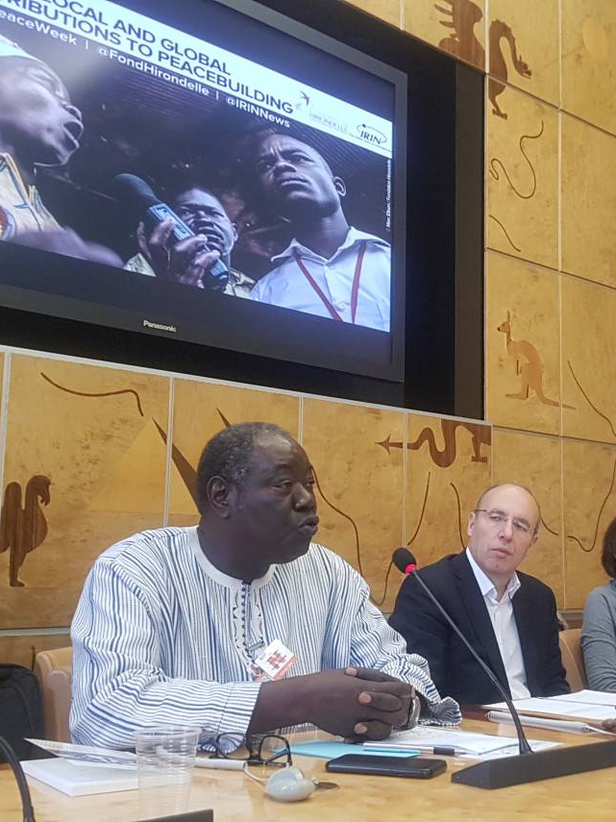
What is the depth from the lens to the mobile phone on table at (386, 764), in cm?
157.1
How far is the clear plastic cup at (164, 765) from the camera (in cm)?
140.5
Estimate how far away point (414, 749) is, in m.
1.718
